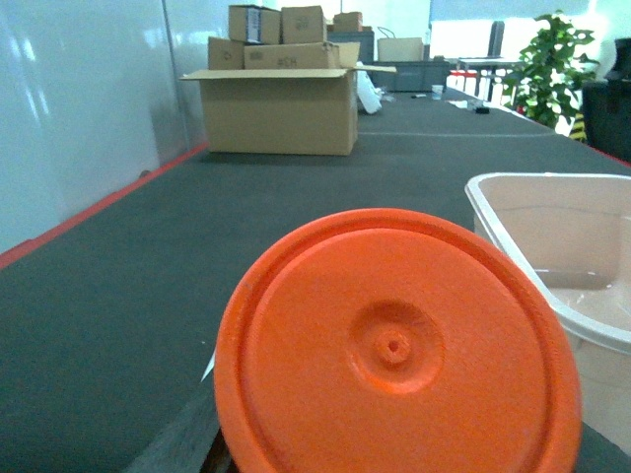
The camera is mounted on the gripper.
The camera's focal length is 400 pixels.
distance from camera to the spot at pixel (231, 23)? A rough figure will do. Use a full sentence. The depth at the spot at pixel (231, 23) is 114 cm.
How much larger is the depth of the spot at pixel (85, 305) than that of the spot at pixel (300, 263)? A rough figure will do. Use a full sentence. How much farther the spot at pixel (85, 305) is than the spot at pixel (300, 263) from the camera: 47 cm.
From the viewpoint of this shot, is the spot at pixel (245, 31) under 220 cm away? Yes.
